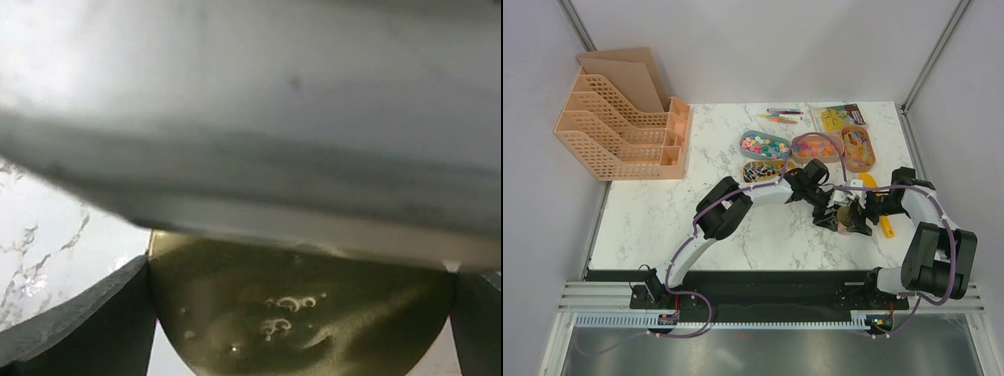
The left/right gap between the gripper fingers and the lid seen at (300, 341) measures 0.1 cm left.
